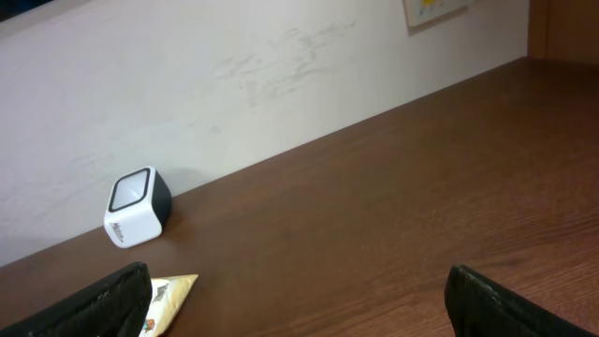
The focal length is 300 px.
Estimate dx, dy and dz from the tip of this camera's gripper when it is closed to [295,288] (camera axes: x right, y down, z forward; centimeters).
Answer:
(-0.1, 9.4, 22.7)

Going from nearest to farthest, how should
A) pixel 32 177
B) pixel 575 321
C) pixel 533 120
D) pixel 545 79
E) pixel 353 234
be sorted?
pixel 575 321, pixel 353 234, pixel 533 120, pixel 545 79, pixel 32 177

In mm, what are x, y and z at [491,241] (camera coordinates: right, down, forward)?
(185, 71, 286)

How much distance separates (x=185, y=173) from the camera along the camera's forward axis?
63.3 cm

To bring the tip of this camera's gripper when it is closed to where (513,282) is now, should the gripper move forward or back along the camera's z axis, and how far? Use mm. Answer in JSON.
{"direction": "forward", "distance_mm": 153}

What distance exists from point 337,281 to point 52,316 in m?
0.279

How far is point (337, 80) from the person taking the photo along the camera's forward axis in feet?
1.977

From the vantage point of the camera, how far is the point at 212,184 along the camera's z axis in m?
0.628

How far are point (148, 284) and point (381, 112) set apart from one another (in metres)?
0.615

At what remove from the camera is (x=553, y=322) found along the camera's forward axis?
60mm

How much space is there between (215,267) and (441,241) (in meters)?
0.274

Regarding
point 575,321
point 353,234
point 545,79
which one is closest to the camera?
point 575,321

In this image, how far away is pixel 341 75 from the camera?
0.599m

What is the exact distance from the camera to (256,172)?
60.7 centimetres

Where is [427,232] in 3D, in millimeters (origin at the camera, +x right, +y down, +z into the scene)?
(140, 70, 324)

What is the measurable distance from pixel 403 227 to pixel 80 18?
59.0cm

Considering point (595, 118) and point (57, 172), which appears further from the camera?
point (57, 172)

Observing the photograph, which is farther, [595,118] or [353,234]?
[595,118]

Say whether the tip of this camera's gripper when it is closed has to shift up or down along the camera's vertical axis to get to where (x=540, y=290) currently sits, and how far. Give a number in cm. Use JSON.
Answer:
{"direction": "down", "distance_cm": 6.1}

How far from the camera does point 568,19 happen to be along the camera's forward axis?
553 millimetres

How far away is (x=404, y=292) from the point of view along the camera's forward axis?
10.79 inches

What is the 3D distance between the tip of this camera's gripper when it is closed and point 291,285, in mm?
249

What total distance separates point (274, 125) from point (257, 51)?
0.475 ft

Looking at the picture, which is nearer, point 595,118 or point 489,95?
point 595,118

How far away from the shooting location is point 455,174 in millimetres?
391

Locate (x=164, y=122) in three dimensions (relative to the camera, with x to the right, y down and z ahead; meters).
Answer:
(-0.255, -0.087, 0.583)

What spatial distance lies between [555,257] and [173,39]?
59.3 centimetres
